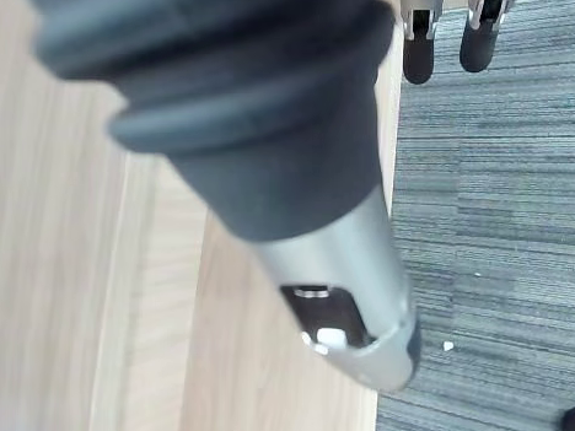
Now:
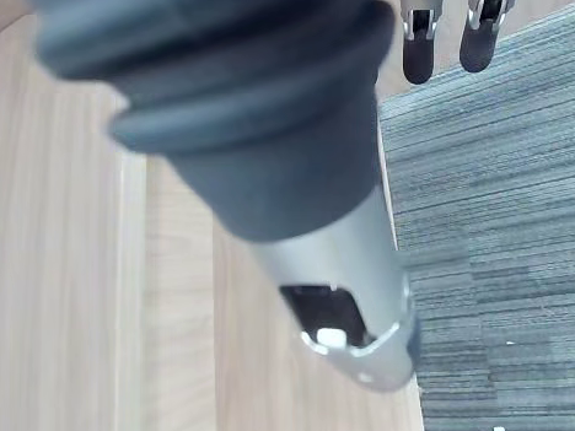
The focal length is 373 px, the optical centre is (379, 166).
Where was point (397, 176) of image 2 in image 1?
[411, 102]
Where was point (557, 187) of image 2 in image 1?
[560, 143]
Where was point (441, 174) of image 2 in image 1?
[452, 110]
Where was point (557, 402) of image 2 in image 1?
[506, 332]
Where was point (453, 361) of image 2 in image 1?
[422, 280]
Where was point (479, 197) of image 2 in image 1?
[483, 138]
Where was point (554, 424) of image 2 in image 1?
[499, 350]
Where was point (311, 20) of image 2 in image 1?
on the gripper
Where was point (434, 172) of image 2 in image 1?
[446, 106]
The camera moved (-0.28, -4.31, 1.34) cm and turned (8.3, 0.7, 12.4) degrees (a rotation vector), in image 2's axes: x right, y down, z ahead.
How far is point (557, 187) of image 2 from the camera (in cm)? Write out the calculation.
Same point in image 1: (560, 143)
Lens distortion: small
With the camera's turn undone = (560, 143) rotated by (-8.3, -0.7, -12.4) degrees = (550, 159)
Disparity in y = 159 - 187 = -28 px
Pixels from centre = 159 - 166 = -7 px
Depth = (focal length · move down - pixels from centre · move ahead) / disparity = (373 · (-4.31) - (-7) · 1.34) / (-28) = (-1607.63 - (-9.38)) / (-28) = -1598.25 / (-28) = 57.1 cm
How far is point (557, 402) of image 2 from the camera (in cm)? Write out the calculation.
Same point in image 1: (506, 332)
Lens distortion: small
With the camera's turn undone = (506, 332) rotated by (-8.3, -0.7, -12.4) degrees = (551, 366)
Disparity in y = 366 - 402 = -36 px
Pixels from centre = 366 - 166 = 200 px
Depth = (focal length · move down - pixels from centre · move ahead) / disparity = (373 · (-4.31) - 200 · 1.34) / (-36) = (-1607.63 - 268) / (-36) = -1875.63 / (-36) = 52.1 cm
